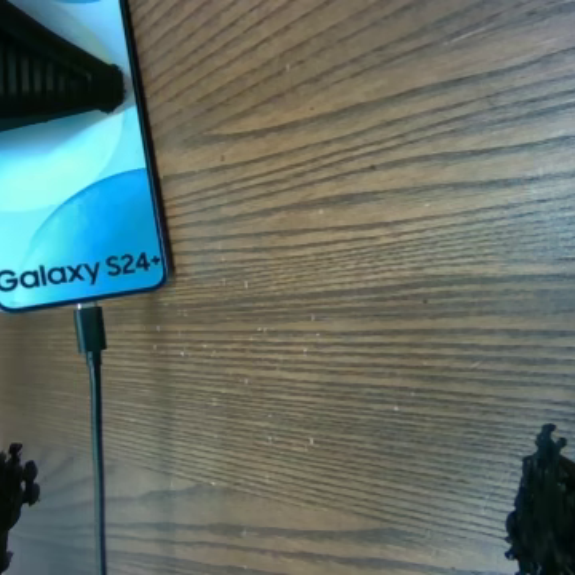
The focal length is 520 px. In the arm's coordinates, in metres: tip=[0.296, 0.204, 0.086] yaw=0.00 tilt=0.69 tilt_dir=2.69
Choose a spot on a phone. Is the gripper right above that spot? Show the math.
Phone: pixel (63, 173)
Going straight down, the gripper lands at: (449, 356)
Offset right in the image ≈ -0.155 m
Offset up in the image ≈ 0.063 m
Image right, in the arm's axes = (cos(yaw), sin(yaw)) = (cos(0.00), sin(0.00)) = (1.000, 0.000)
Image up, in the arm's axes = (-sin(yaw), cos(yaw)) = (0.000, 1.000)
Move = offset right · image right + offset up · image up = -0.155 · (1.000, 0.000) + 0.063 · (0.000, 1.000) = (-0.155, 0.063) m
New position = tip + move = (0.296, 0.204) + (-0.155, 0.063) = (0.141, 0.267) m
Distance to move = √((-0.155)² + 0.063²) = 0.167 m
Lined up (within 0.02 m)? 0.167 ≥ 0.02, so no
